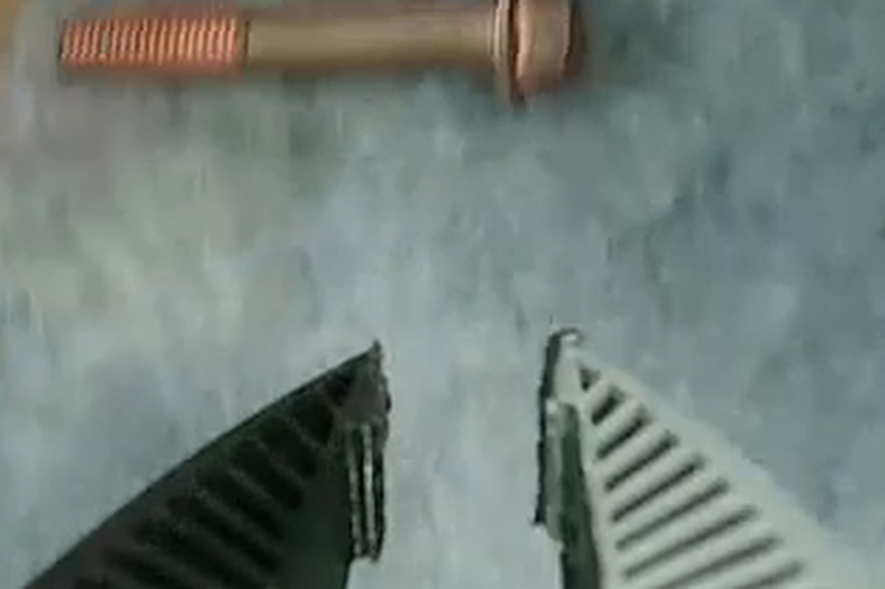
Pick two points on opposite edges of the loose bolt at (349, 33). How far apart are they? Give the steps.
True size ≈ 7.9 cm
Edges: (63, 33), (579, 33)
Apparent size = 579 - 63 = 516 px
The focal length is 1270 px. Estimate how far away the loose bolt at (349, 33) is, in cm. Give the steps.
Depth = focal length · true size / apparent size = 1270 · 7.9 / 516 = 19.4 cm
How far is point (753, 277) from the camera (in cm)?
18.5
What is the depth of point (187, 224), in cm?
20.0
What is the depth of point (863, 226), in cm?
18.1
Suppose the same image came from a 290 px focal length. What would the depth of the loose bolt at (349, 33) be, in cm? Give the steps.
Depth = focal length · true size / apparent size = 290 · 7.9 / 516 = 4.4 cm
